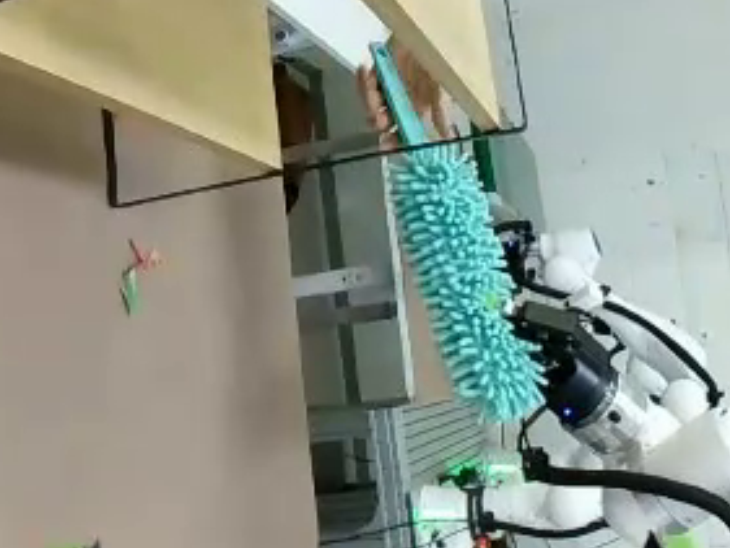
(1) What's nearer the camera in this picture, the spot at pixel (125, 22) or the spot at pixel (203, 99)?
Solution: The spot at pixel (125, 22) is nearer.
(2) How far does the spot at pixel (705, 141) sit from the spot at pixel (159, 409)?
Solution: Close to 324.6 cm.
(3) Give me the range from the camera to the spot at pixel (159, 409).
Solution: The depth is 82.3 cm.
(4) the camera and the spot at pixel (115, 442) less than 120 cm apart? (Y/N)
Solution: Y
